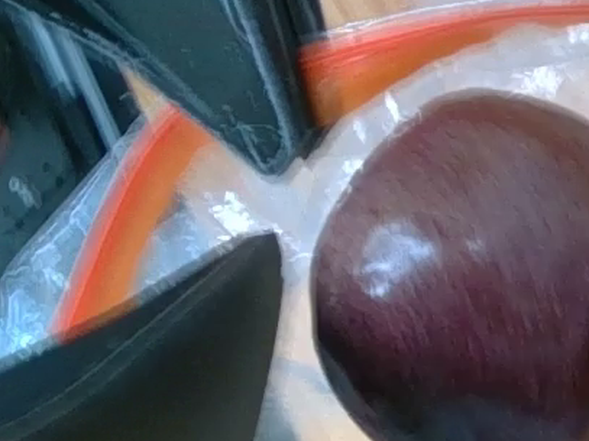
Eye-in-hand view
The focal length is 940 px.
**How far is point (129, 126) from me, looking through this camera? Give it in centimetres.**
52.7

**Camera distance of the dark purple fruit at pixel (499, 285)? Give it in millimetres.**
121

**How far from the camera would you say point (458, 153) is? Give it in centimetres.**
13.0

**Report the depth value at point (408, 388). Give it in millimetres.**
128

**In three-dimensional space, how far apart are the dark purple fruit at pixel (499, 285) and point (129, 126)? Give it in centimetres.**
42.6

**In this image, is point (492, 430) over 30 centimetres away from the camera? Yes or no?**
no

